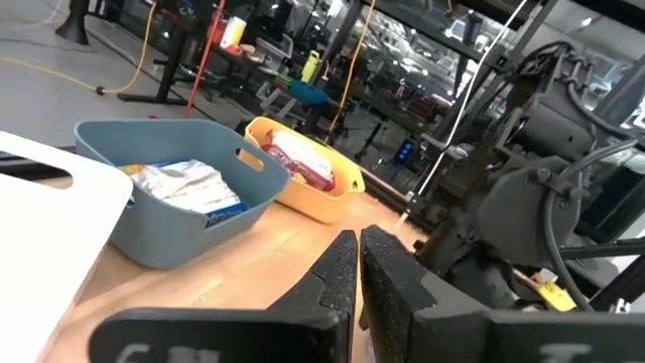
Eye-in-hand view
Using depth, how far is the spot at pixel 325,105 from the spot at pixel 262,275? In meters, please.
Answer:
2.0m
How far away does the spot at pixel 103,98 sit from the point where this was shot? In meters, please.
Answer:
2.3m
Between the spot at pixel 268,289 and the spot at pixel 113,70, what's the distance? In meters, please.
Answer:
3.2m
